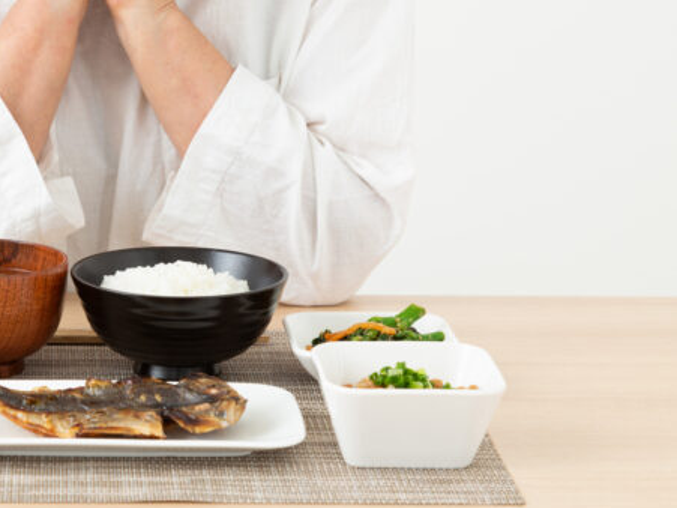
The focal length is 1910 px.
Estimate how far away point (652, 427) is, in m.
1.091
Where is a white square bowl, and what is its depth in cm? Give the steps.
Position in the image: (409, 409)
Endpoints: (323, 397), (497, 408)
Size in pixels = sqrt((497 - 323)**2 + (408 - 397)**2) = 174 px
True size ~ 9.2 cm
Distance from the camera = focal length * true size / size in pixels = 1910 * 9.2 / 174 = 101.0 cm
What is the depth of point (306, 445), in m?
1.047
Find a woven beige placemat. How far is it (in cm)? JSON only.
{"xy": [89, 477], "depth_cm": 100.3}
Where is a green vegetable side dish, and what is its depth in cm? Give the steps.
Position in the image: (383, 329)
Endpoints: (311, 341), (443, 332)
Size in pixels = sqrt((443 - 311)**2 + (341 - 332)**2) = 132 px
True size ~ 8.0 cm
Distance from the camera = focal length * true size / size in pixels = 1910 * 8.0 / 132 = 115.8 cm
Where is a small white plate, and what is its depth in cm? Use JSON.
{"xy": [2, 436], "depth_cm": 103.6}
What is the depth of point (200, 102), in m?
1.341
